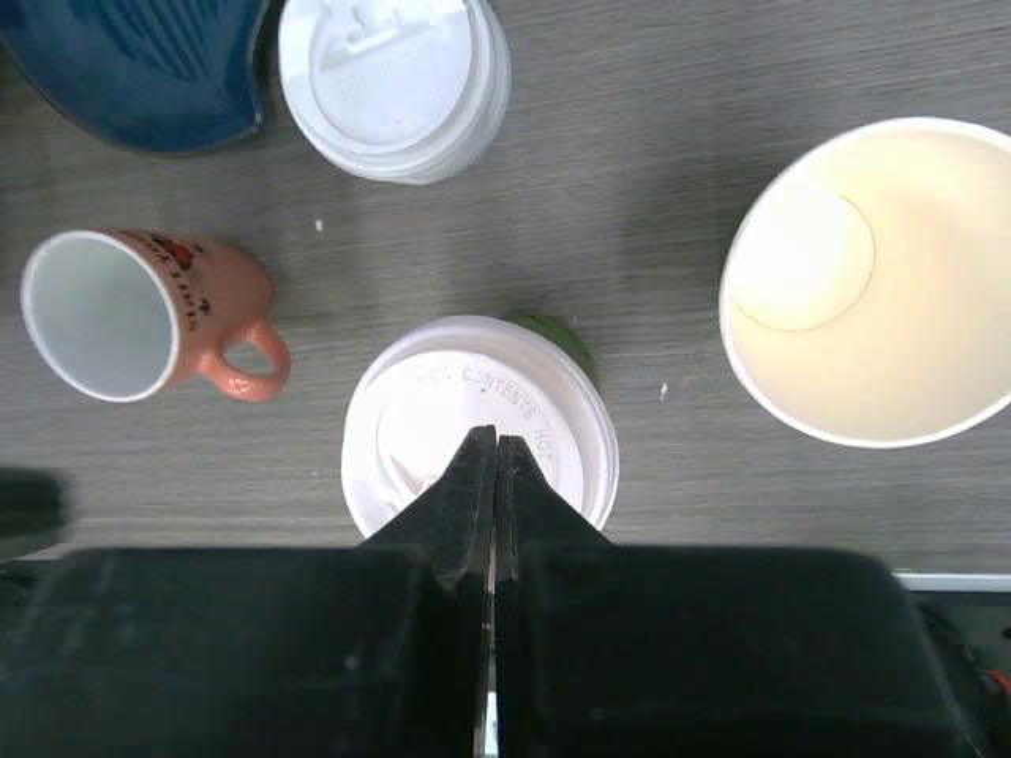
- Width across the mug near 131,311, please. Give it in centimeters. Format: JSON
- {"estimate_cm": 6.4}
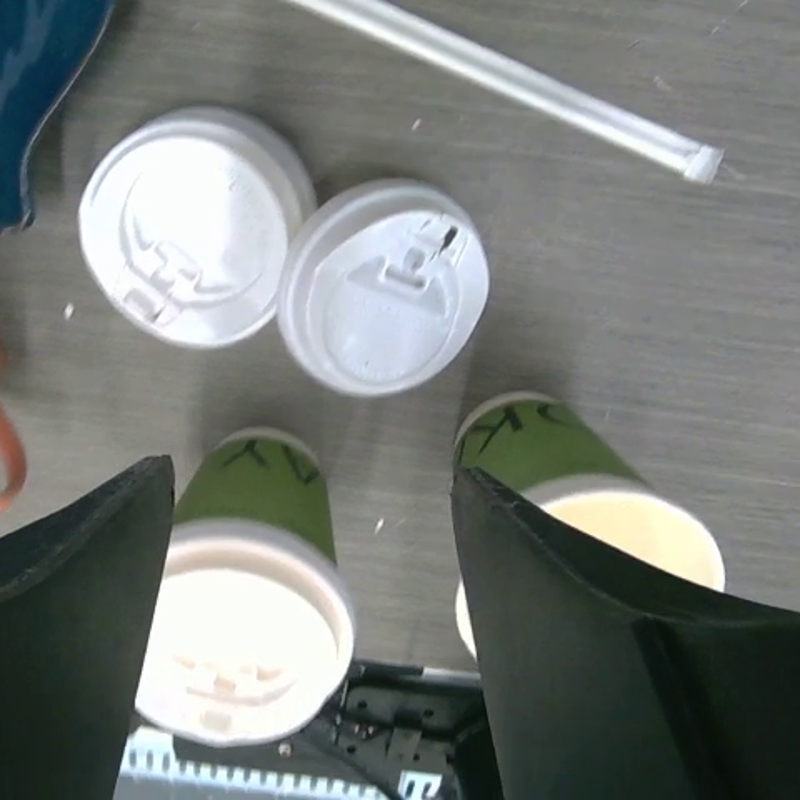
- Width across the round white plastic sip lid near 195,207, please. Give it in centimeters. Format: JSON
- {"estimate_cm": 7.9}
